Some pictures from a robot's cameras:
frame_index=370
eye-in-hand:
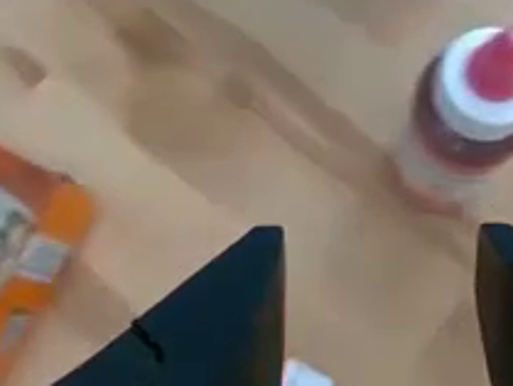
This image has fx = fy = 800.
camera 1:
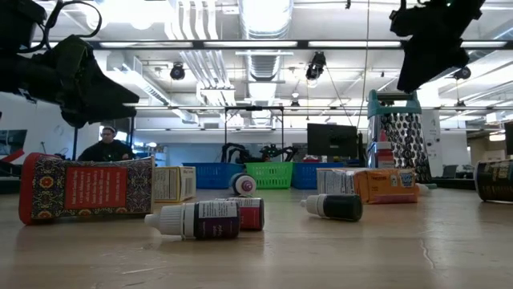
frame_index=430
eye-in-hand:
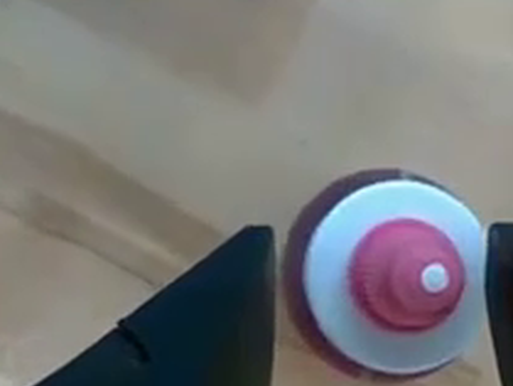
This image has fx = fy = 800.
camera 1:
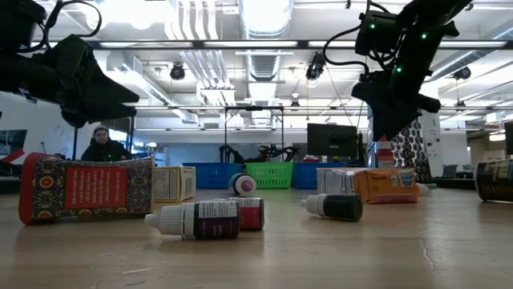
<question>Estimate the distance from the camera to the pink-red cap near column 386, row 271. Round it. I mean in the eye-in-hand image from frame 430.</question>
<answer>Approximately 9 cm.</answer>
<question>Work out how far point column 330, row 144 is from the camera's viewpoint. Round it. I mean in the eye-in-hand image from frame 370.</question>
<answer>It's about 30 cm away.</answer>
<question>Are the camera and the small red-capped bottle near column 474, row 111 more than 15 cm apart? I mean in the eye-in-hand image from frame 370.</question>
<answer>Yes.</answer>
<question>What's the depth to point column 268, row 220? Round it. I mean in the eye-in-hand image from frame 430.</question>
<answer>That's 21 cm.</answer>
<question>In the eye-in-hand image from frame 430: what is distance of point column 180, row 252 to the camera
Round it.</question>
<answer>Point column 180, row 252 sits about 21 cm away.</answer>
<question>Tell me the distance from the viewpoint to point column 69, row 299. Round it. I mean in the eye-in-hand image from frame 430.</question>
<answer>Its depth is about 21 cm.</answer>
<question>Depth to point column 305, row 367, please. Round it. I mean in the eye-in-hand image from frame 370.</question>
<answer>27 cm or so.</answer>
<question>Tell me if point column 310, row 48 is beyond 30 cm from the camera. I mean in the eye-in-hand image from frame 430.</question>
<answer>No.</answer>
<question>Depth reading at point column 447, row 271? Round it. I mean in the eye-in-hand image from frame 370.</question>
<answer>Roughly 28 cm from the viewpoint.</answer>
